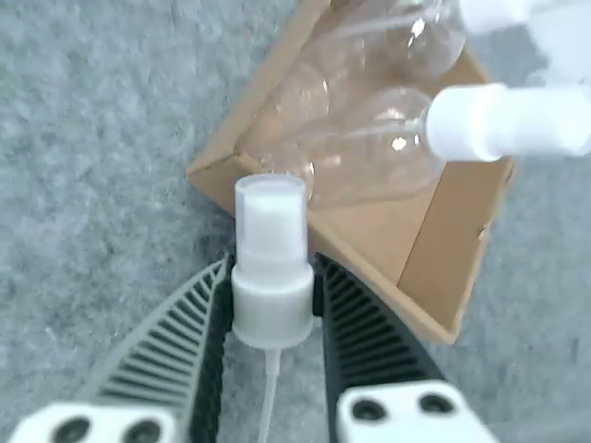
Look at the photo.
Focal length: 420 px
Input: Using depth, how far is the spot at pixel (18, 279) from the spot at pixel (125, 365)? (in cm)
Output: Approximately 9.7 cm.
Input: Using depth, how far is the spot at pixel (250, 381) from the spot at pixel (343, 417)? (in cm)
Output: Approximately 13.3 cm.
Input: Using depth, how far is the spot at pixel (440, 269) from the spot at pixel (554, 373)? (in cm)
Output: Approximately 16.5 cm.
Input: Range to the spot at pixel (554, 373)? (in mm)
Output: I'd say 321 mm.
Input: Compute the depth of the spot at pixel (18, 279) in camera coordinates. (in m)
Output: The camera is 0.156 m from the spot at pixel (18, 279).
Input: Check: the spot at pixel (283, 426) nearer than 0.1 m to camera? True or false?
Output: false
